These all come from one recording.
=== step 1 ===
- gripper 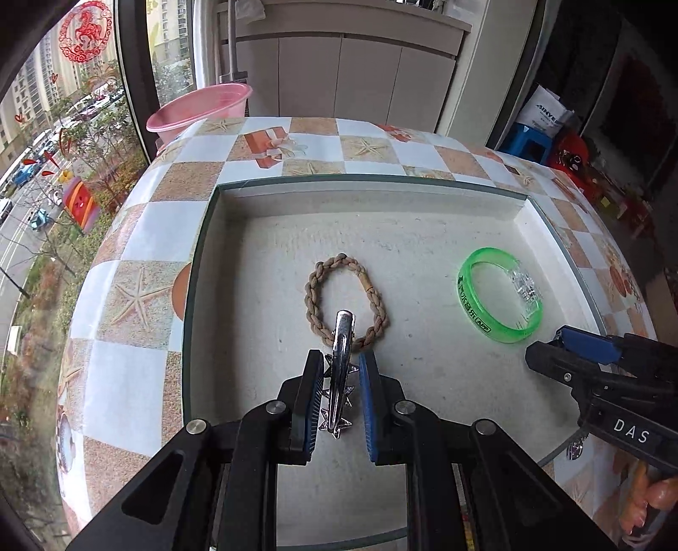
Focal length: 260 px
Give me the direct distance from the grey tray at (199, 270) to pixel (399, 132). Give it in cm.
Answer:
Around 31.7 cm
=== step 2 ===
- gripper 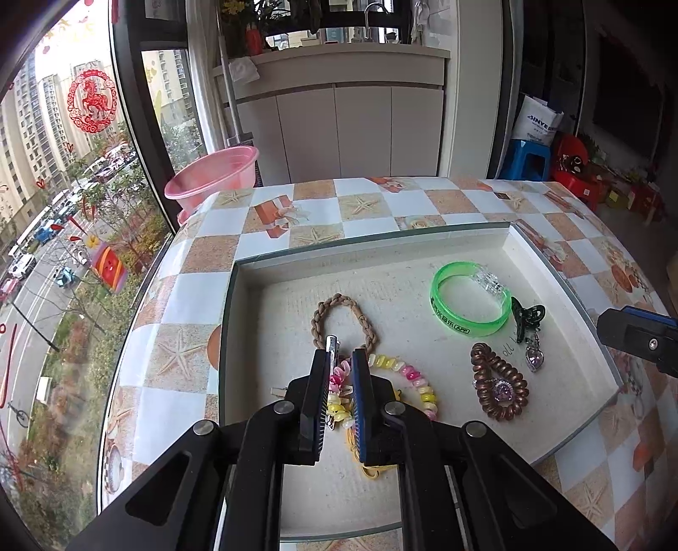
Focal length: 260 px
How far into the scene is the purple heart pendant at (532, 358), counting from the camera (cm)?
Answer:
Around 16.3 cm
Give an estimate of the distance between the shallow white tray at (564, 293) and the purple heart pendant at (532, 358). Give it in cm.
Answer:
Around 7.6 cm
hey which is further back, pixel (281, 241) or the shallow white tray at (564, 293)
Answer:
Pixel (281, 241)
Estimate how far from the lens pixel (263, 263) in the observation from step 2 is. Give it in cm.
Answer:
Around 22.2 cm
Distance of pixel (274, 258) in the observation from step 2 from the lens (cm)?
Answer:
Around 22.1 cm
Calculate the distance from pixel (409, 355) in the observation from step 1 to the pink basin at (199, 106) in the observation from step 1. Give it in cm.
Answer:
Around 113.4 cm
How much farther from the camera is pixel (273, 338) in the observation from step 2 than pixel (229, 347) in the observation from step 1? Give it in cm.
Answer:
6.4 cm
